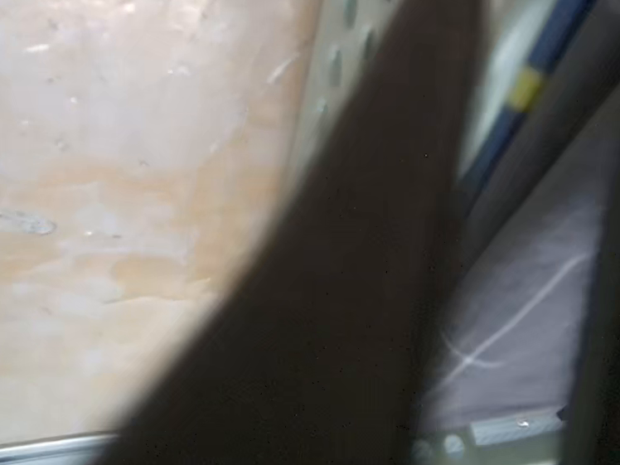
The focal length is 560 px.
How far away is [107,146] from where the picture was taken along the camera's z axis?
0.605ft

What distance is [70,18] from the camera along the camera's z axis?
0.496ft

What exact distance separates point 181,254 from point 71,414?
0.421 ft

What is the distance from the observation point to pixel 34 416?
0.946 ft

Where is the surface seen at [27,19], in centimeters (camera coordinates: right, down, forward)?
(-7.2, -5.1, 14.8)

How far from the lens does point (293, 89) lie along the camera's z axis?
7.37 inches

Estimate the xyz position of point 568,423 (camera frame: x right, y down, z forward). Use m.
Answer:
(0.037, 0.026, 0.077)

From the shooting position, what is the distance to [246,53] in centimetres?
17.4

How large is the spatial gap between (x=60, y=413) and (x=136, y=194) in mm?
151

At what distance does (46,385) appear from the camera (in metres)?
0.274

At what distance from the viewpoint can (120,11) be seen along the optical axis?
153 mm

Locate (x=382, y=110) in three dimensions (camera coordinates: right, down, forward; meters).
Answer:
(0.009, -0.014, 0.069)

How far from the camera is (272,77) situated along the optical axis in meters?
0.182

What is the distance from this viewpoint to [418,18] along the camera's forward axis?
0.077 metres

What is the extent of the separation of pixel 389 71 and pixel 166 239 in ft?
0.553
